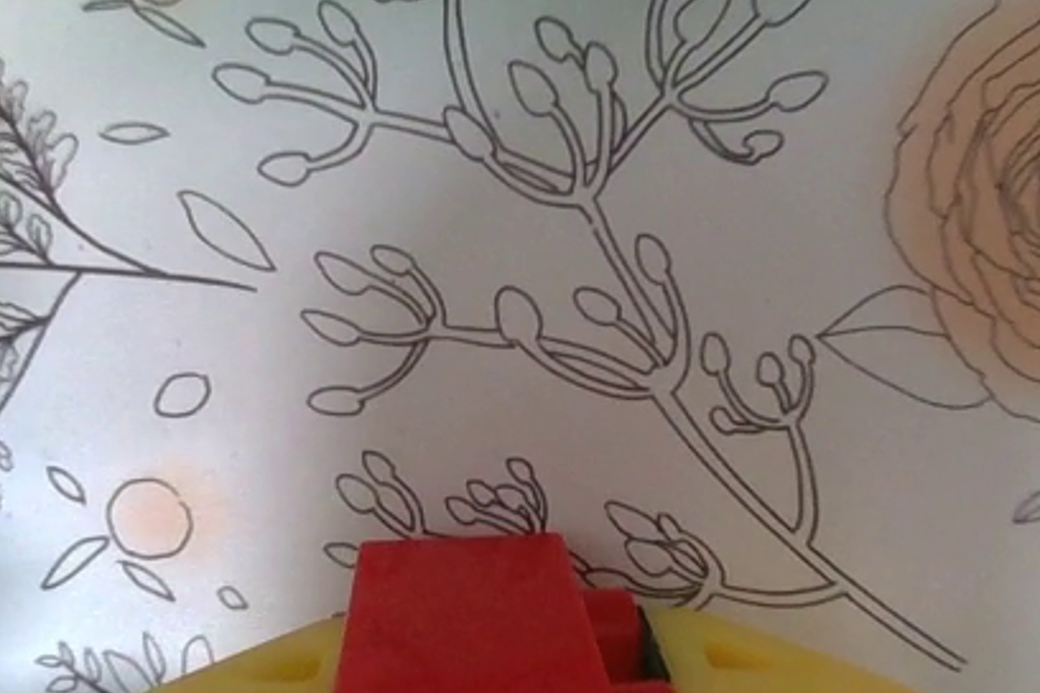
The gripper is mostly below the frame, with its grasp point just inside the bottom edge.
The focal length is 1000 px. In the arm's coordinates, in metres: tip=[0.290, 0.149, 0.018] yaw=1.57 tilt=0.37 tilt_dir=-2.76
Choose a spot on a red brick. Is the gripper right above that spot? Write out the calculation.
Red brick: at (465, 691)
Where the gripper would land: (504, 663)
Error right in the picture ≈ 0.001 m
Error up in the picture ≈ 0.011 m (as if seen from straight overhead; perspective puts the point's pixel below the landing spot)
Picture right, in the arm's axes = (cos(yaw), sin(yaw)) = (cos(1.57), sin(1.57)) = (0.001, 1.000)
Picture up, in the arm's axes = (-sin(yaw), cos(yaw)) = (-1.000, 0.001)
Move = error right × picture right + error up × picture up = 0.001 × (0.001, 1.000) + 0.011 × (-1.000, 0.001) = (-0.011, 0.001) m
New position = tip + move = (0.290, 0.149) + (-0.011, 0.001) = (0.279, 0.150) m
Distance to move = √((-0.011)² + 0.001²) = 0.011 m
Lined up (within 0.02 m)? 0.011 < 0.02, so yes
